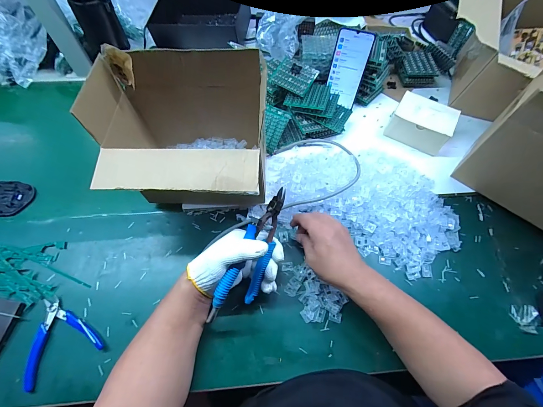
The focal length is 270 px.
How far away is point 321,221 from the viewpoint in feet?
1.367

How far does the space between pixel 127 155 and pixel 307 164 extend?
31.8 centimetres

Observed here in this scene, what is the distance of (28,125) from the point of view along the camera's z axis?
76.3 centimetres

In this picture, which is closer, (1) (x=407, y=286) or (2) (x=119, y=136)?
(2) (x=119, y=136)

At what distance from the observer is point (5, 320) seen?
415 millimetres

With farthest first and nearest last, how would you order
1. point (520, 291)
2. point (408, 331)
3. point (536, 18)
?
point (536, 18) → point (520, 291) → point (408, 331)

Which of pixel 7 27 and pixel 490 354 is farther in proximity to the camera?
pixel 7 27

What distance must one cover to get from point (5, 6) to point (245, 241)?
2.897ft

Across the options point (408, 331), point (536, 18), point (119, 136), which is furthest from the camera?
point (536, 18)

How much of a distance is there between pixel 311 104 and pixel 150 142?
330mm

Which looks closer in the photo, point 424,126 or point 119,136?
point 119,136

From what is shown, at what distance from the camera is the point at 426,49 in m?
0.689

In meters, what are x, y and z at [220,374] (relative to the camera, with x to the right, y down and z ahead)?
(-0.077, 0.259, 0.405)

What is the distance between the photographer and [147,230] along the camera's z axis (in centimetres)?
50.7

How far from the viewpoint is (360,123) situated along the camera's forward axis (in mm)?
629

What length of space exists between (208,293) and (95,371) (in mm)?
209

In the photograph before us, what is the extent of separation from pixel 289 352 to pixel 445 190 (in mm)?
444

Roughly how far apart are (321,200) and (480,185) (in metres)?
0.335

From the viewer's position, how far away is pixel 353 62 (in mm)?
582

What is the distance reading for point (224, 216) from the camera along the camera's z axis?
0.524m

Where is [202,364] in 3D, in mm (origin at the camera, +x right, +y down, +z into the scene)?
(-104, 244, 406)

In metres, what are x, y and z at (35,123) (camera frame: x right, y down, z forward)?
(-0.677, -0.230, 0.769)

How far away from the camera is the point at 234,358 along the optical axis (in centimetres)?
41.6
